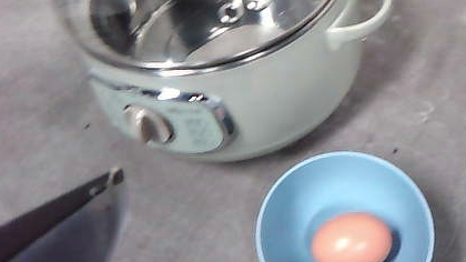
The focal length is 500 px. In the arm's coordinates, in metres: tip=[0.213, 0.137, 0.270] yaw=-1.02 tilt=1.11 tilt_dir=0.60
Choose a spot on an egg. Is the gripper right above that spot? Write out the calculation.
Egg: pixel (352, 244)
Where the gripper would land: below the picture
Error right in the picture: about 0.017 m
Error up in the picture: about 0.086 m
Picture right, in the arm's axes = (cos(yaw), sin(yaw)) = (cos(-1.02), sin(-1.02)) = (0.523, -0.852)
Picture up, in the arm's axes = (-sin(yaw), cos(yaw)) = (0.852, 0.523)
Move = error right * picture right + error up * picture up = 0.017 * (0.523, -0.852) + 0.086 * (0.852, 0.523) = (0.082, 0.030) m
Target = tip + move = (0.213, 0.137) + (0.082, 0.030) = (0.295, 0.167) m
Length of the move = sqrt(0.082^2 + 0.030^2) = 0.087 m
Lined up (within 0.02 m)? 0.087 >= 0.02, so no
